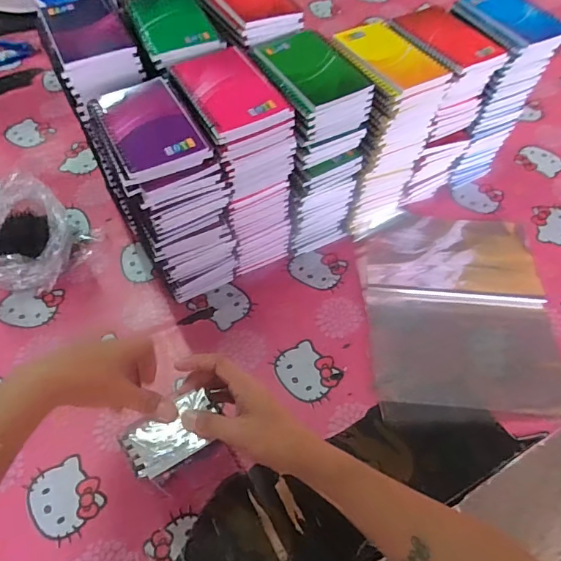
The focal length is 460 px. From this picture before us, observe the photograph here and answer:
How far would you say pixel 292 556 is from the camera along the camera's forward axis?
19.65 inches

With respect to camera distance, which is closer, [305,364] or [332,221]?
[305,364]

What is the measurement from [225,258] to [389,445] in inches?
12.36

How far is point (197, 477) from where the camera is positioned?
21.15 inches

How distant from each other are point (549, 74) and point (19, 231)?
1088 millimetres

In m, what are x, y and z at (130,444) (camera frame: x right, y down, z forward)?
(-0.140, 0.153, 0.429)

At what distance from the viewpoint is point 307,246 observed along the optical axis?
0.711 m

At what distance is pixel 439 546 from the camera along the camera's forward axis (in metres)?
0.376

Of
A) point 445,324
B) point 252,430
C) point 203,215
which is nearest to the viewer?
point 252,430

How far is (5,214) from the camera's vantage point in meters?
0.630

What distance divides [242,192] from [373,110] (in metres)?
0.185

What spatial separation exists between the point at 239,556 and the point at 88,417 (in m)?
0.245

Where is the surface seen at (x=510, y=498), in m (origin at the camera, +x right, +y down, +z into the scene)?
(0.664, 0.628, 1.325)

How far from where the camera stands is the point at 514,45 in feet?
1.929

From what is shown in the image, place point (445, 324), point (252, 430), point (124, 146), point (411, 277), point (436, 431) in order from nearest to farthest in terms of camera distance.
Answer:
point (252, 430)
point (124, 146)
point (436, 431)
point (445, 324)
point (411, 277)

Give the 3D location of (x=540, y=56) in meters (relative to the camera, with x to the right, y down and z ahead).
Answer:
(0.346, -0.298, 0.611)

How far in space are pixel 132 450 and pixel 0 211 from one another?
405mm

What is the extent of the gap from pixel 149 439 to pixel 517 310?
53.6 centimetres

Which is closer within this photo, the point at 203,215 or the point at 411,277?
the point at 203,215

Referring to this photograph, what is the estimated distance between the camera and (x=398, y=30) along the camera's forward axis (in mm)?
596

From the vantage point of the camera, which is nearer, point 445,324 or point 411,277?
point 445,324

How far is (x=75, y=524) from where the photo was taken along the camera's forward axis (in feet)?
1.675

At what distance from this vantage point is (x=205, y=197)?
1.626 ft
